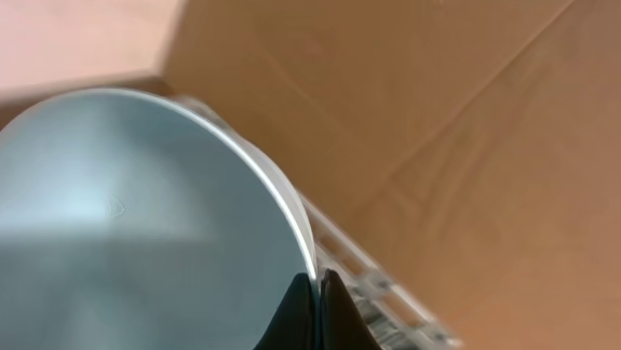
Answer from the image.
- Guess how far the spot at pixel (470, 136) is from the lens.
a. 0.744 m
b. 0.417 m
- b. 0.417 m
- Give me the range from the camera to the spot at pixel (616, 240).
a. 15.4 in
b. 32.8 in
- a. 15.4 in
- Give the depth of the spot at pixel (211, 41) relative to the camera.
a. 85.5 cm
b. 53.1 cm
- b. 53.1 cm
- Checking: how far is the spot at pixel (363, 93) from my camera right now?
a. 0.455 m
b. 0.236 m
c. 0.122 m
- a. 0.455 m
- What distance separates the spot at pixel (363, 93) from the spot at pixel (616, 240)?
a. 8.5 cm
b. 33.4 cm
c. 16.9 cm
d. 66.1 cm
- b. 33.4 cm
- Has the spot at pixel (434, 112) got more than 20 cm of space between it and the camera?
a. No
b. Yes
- b. Yes
